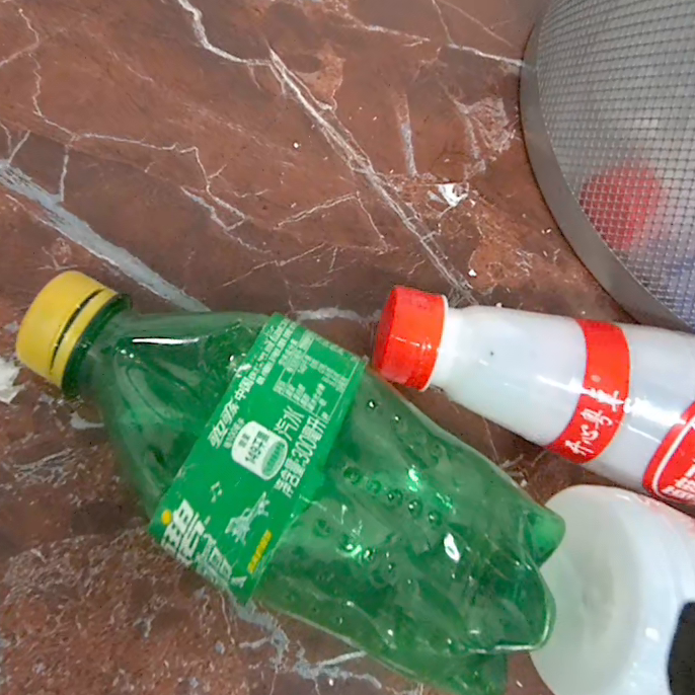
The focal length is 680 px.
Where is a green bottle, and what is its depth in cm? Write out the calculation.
Position in the image: (303, 487)
Opposite edges: (37, 295), (535, 646)
Span in pixels = √((535 - 37)² + (646 - 295)²) = 609 px
Real span ≈ 15.5 cm
Distance = focal length · real span / span in pixels = 680 · 15.5 / 609 = 17.3 cm
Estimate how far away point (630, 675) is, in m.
0.170
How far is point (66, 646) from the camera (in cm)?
18.6
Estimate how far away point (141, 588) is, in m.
0.196
